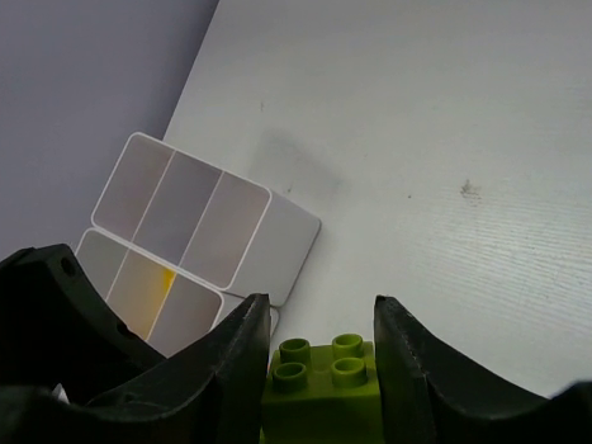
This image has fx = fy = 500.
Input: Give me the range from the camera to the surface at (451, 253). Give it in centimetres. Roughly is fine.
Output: about 37 centimeters
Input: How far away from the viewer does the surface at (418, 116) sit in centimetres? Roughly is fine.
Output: about 43 centimeters
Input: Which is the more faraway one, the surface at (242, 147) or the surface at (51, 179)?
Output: the surface at (51, 179)
